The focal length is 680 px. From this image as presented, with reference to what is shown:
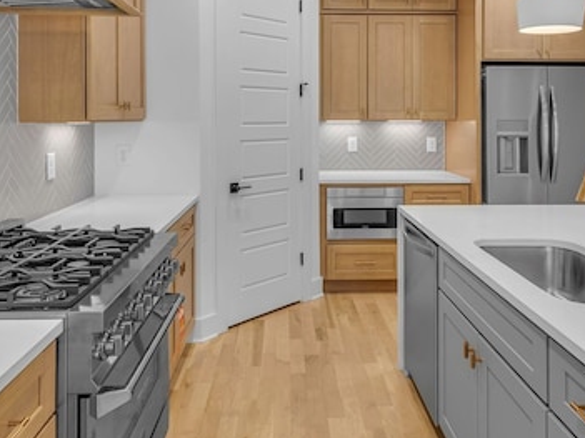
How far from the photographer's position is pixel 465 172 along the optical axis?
5.53 metres

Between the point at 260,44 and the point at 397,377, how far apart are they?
7.77 ft

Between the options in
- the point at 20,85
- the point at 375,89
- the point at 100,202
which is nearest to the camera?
the point at 20,85

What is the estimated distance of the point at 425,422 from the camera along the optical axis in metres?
3.06

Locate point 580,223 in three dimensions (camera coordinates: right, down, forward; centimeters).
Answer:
(122, 2, 290)

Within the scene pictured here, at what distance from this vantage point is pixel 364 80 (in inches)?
223

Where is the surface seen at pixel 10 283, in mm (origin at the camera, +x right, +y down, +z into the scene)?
(-716, 165, 1727)

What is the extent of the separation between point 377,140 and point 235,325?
2353 mm

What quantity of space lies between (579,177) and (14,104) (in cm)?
408

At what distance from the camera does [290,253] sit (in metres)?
5.02

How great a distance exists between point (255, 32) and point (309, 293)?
6.58 feet

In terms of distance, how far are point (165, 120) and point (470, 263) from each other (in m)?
2.55

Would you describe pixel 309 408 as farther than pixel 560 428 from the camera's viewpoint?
Yes

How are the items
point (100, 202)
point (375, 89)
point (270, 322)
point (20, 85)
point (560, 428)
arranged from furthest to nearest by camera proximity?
1. point (375, 89)
2. point (270, 322)
3. point (100, 202)
4. point (20, 85)
5. point (560, 428)

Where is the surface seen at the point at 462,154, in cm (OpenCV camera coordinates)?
(140, -54, 562)

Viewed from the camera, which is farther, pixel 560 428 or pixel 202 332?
pixel 202 332

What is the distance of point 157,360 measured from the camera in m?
2.38

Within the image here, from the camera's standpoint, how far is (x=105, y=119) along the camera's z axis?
3.32 meters

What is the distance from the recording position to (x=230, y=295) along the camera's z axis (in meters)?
4.49

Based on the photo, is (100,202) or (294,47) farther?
(294,47)

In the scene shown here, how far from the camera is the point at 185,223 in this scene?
3.80 m

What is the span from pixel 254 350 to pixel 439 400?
1541mm

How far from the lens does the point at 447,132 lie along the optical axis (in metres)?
6.03
